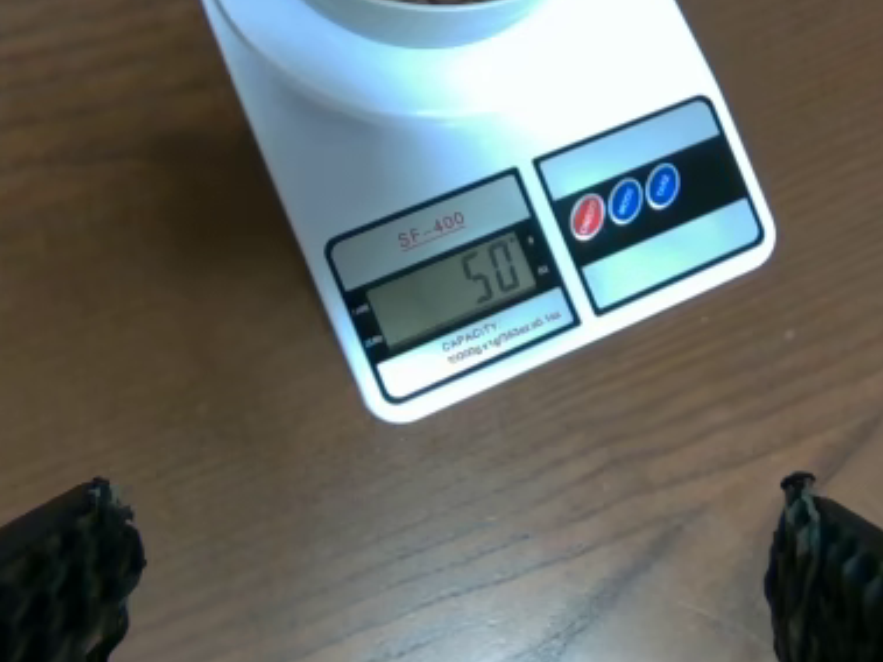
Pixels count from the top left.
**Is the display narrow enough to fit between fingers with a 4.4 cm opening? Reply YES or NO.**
YES

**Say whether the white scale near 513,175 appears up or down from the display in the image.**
Up

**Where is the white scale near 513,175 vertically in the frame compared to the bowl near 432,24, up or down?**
Down

